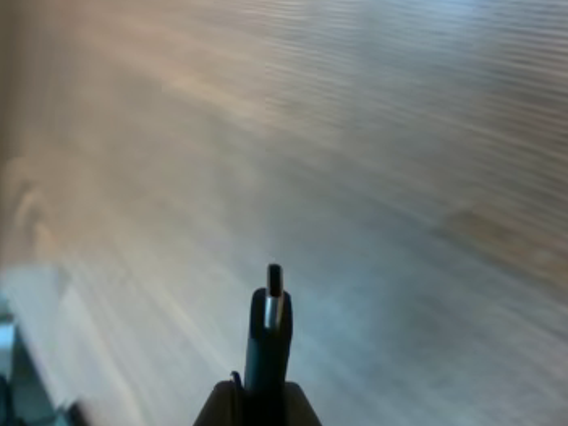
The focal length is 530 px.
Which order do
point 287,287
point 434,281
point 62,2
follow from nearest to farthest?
point 434,281, point 287,287, point 62,2

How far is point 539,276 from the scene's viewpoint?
17.2 cm

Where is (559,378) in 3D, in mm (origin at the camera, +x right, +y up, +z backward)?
(87, -52, -169)

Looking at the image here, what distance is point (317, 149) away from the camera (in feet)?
0.81

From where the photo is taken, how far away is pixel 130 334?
42.1cm

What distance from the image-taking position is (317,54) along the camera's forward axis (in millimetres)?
245

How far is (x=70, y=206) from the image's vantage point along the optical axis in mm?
523

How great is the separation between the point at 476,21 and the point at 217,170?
0.17m

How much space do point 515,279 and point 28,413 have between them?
2.62m

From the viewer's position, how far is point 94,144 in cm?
46.5

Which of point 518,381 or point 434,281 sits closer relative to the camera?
point 518,381

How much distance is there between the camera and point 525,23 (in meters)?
0.17

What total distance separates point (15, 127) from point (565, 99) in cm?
68.4

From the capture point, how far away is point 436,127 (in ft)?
0.65

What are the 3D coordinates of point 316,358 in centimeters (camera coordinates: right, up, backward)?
(1.5, -7.0, -25.4)

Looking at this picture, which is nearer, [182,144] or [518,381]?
[518,381]

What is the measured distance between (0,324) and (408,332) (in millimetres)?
2437

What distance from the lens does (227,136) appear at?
0.996 ft

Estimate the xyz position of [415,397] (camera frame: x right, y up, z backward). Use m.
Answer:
(0.052, -0.073, -0.211)

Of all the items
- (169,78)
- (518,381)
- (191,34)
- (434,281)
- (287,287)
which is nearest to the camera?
(518,381)

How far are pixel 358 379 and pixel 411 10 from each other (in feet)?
0.51

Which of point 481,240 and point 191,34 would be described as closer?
point 481,240

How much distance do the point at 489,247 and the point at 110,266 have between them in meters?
0.34
